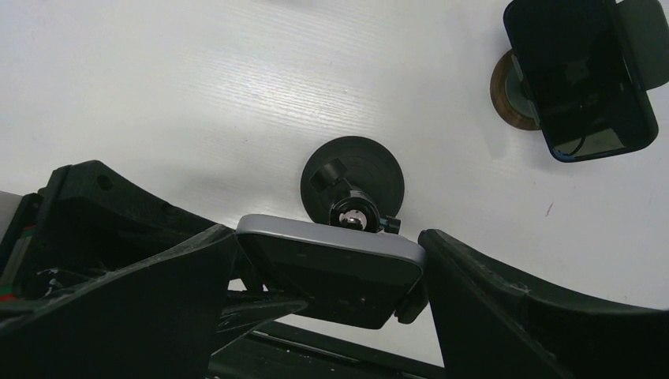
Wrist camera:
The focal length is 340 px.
To nudge the black phone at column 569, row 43 with the gripper, which way should the gripper head, right or left, from the camera's view?
A. right
B. left
A
Is it true that the black phone is anywhere but the left half of the image?
A. no
B. yes
B
